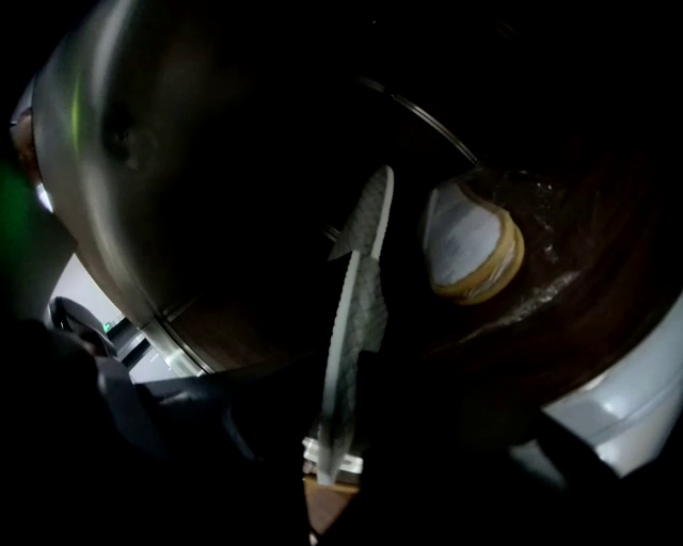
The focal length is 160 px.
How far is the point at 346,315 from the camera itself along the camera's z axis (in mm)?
97

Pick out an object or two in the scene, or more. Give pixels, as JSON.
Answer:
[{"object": "dark cart shelf", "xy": [555, 289]}, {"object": "pale slipper", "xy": [358, 321]}]
